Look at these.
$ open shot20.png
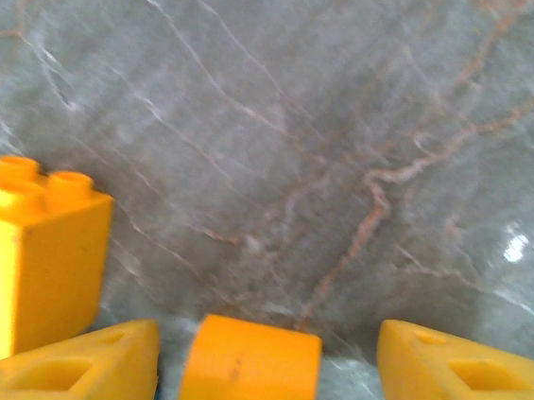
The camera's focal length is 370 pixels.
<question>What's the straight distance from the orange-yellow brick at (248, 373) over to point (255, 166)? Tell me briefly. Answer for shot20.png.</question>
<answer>A straight line from the orange-yellow brick at (248, 373) to point (255, 166) would be 4.9 cm long.</answer>
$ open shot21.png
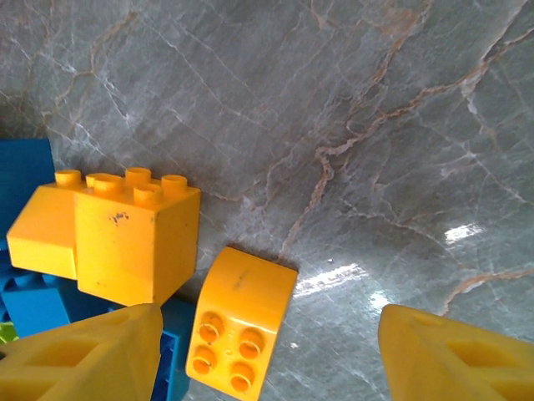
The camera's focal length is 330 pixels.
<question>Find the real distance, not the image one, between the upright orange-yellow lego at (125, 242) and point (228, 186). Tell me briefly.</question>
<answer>The upright orange-yellow lego at (125, 242) and point (228, 186) sit about 4.2 cm from each other.</answer>
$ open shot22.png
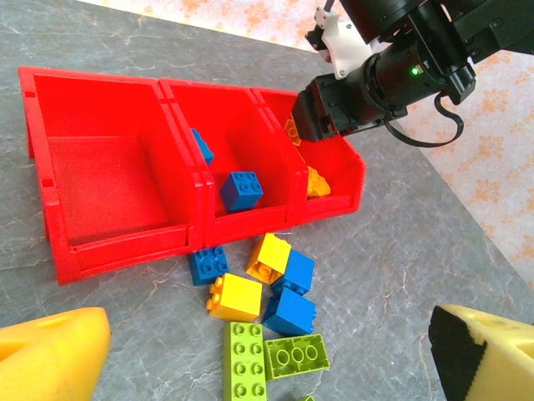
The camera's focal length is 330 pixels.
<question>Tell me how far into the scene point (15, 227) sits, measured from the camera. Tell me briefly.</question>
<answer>Measured from the camera, point (15, 227) is 27.5 cm away.</answer>
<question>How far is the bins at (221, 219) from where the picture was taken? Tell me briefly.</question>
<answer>Relative to the camera, the bins at (221, 219) sits at a depth of 31.7 cm.</answer>
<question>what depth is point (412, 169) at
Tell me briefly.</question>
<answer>Point (412, 169) sits 67.5 cm from the camera.</answer>
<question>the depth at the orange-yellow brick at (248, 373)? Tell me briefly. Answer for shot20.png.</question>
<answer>Seen from the camera, the orange-yellow brick at (248, 373) lies at a depth of 8.5 cm.</answer>
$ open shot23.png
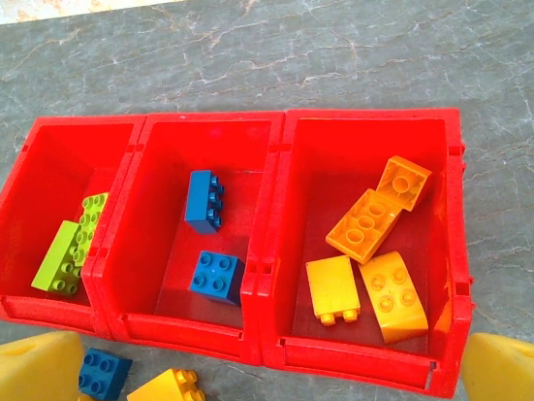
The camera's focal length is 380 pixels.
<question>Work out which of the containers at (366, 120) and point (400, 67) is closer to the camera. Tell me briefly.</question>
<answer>Of the containers at (366, 120) and point (400, 67), the shallower in depth is the containers at (366, 120).</answer>
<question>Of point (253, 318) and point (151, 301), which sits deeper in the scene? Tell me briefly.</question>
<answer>Ranking point (253, 318) and point (151, 301) by depth, the farther comes out as point (151, 301).</answer>
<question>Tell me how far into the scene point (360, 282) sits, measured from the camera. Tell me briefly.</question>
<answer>Point (360, 282) lies at roughly 29.1 cm from the camera.</answer>
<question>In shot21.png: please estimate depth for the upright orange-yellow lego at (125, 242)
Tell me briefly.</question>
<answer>The z-distance from the camera to the upright orange-yellow lego at (125, 242) is 10.7 cm.</answer>
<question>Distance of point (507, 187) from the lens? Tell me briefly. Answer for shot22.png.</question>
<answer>The estimated depth of point (507, 187) from the camera is 67.8 cm.</answer>
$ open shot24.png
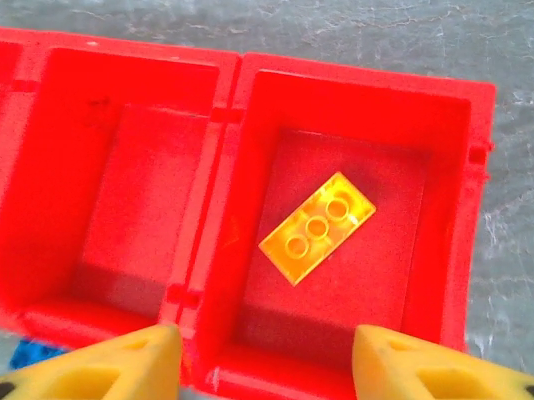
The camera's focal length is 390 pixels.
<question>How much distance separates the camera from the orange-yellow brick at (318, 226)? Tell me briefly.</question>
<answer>The distance between the lens and the orange-yellow brick at (318, 226) is 22.8 cm.</answer>
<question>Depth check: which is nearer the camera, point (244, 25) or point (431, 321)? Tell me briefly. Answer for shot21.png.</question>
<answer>Comparing how far point (244, 25) and point (431, 321) are from the camera, the nearer is point (431, 321).</answer>
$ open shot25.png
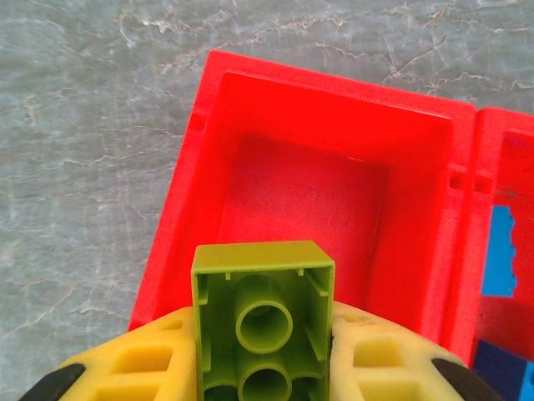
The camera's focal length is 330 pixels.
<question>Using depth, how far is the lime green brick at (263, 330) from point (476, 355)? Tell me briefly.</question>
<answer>Measured in 3D, the distance from the lime green brick at (263, 330) to point (476, 355) is 17.7 cm.</answer>
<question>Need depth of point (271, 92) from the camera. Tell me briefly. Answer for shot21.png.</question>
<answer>Measured from the camera, point (271, 92) is 11.4 cm away.</answer>
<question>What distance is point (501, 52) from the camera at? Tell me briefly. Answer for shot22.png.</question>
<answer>The z-distance from the camera to point (501, 52) is 65.9 cm.</answer>
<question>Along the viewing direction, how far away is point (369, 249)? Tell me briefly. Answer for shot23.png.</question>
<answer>From where the picture was taken, point (369, 249) is about 26.8 cm away.</answer>
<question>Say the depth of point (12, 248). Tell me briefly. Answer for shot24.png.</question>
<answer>The depth of point (12, 248) is 21.3 cm.</answer>
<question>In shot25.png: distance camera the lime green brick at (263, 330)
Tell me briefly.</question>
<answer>The lime green brick at (263, 330) is at a depth of 8.3 cm.</answer>
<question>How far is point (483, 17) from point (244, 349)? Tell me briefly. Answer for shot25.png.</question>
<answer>The distance separating point (483, 17) and point (244, 349) is roughly 27.2 cm.</answer>
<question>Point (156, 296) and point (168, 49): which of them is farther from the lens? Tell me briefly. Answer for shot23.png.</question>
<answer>Of point (156, 296) and point (168, 49), the camera is farther from point (168, 49).</answer>
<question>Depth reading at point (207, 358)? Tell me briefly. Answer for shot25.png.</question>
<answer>Point (207, 358) has a depth from the camera of 7.8 cm.</answer>
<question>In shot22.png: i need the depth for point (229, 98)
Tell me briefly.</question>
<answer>Point (229, 98) has a depth from the camera of 40.5 cm.</answer>
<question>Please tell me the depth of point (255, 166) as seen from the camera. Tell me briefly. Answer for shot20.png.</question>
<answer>The distance from the camera to point (255, 166) is 9.1 cm.</answer>
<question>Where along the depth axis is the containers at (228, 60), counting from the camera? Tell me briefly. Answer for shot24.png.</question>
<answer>The camera is separated from the containers at (228, 60) by 19.8 cm.</answer>
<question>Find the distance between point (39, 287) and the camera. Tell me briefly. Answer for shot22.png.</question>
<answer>Point (39, 287) sits 25.8 cm from the camera.</answer>
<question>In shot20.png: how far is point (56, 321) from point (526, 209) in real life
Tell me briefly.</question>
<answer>As the crow flies, point (526, 209) to point (56, 321) is 11.1 cm.</answer>
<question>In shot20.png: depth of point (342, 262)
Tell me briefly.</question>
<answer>The camera is separated from point (342, 262) by 9.2 cm.</answer>
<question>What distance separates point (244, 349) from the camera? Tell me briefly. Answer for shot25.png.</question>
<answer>Point (244, 349) is at a depth of 8.3 cm.</answer>
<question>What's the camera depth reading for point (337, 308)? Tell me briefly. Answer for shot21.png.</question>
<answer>From the lens, point (337, 308) is about 12.7 cm away.</answer>
